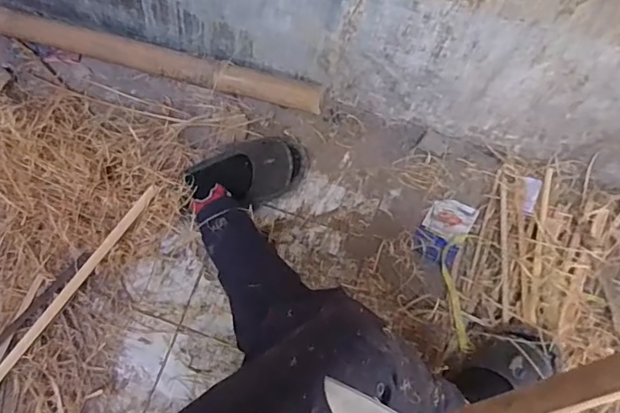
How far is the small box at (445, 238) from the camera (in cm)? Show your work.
Opposite edges: (458, 201), (427, 262)
Real size ~ 14.4 cm
Size in the image = sqrt((458 - 427)**2 + (262 - 201)**2) = 68 px
Focal length ~ 510 px
Depth = focal length * real size / size in the image = 510 * 14.4 / 68 = 108.0 cm
